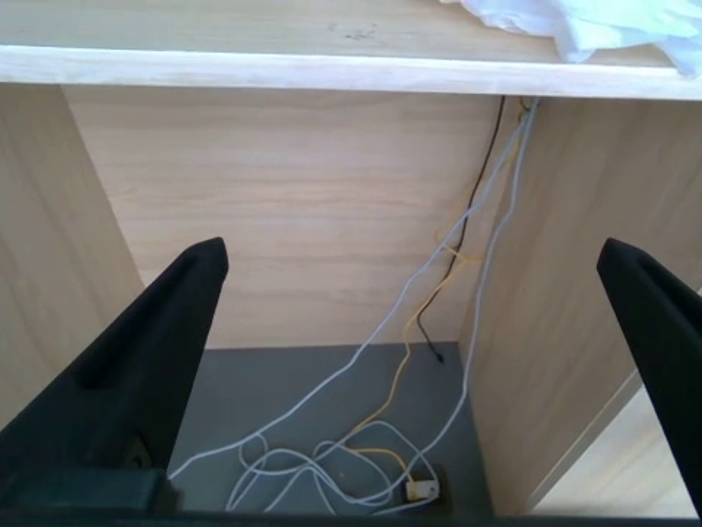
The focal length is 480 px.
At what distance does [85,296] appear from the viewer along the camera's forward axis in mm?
788

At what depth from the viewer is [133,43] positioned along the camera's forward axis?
0.265 m

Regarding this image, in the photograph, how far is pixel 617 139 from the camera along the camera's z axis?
1.747 feet

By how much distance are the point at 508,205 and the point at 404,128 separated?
0.232m

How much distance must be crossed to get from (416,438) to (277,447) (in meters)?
0.301

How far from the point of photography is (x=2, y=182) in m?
0.609

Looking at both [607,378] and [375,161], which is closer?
[607,378]

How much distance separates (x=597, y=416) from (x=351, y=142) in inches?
21.26

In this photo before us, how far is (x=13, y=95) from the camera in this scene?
0.635 m

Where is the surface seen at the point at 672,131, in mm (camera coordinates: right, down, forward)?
(312, -129, 450)

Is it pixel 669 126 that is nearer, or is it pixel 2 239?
pixel 669 126

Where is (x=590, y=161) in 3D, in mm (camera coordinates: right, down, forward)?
(300, -127, 588)

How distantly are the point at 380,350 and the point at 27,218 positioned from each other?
766 mm

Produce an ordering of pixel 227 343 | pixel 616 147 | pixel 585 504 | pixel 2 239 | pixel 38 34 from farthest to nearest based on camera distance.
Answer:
1. pixel 227 343
2. pixel 585 504
3. pixel 2 239
4. pixel 616 147
5. pixel 38 34

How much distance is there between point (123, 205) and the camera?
2.881 feet

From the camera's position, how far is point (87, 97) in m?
0.733

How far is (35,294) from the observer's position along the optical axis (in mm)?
659

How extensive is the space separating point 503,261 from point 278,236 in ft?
1.403

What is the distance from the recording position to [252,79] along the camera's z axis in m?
0.273

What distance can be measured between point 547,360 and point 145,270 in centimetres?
78.4

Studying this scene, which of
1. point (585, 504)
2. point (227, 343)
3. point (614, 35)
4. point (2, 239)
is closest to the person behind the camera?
point (614, 35)

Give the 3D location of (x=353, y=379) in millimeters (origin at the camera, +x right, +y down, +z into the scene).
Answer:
(5, 277, 1121)

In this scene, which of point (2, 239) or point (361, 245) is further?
point (361, 245)
